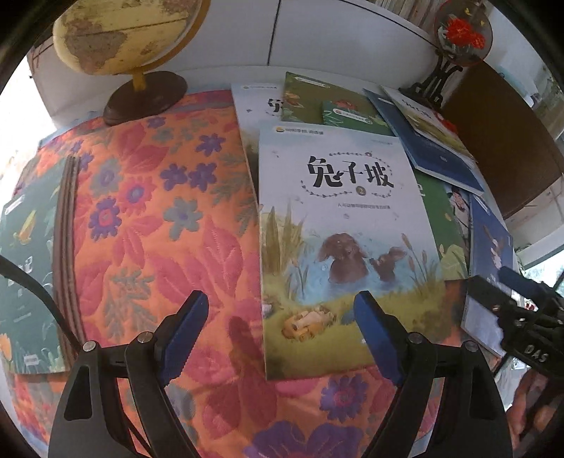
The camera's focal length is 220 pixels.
<question>How far is the spot at x=164, y=115 from me, looking through this camera? Give it in metres. Number only.</question>
<answer>0.201</answer>
<question>Work out whether the spot at x=225, y=323 or the spot at x=141, y=84 is the more distant one.</question>
<answer>spot at x=141, y=84</answer>
<question>Where along the depth axis is the spot at x=266, y=279, counting from the camera? Give it in metres. Number only.</question>
<answer>0.141</answer>
<question>The spot at x=215, y=298 — depth? Give it in metres. Number only.</question>
<answer>0.141</answer>
<question>Which of the spot at x=233, y=358 or the spot at x=417, y=268 is the shorter distance from the camera?</question>
<answer>spot at x=233, y=358</answer>
<question>The spot at x=417, y=268 and the spot at x=215, y=298: distance? Give it in metres. Number only.</question>
<answer>0.165</answer>
<question>Q: distance between the spot at x=225, y=323 and the spot at x=141, y=84? Give it in metres. Number only.</question>
<answer>0.325</answer>
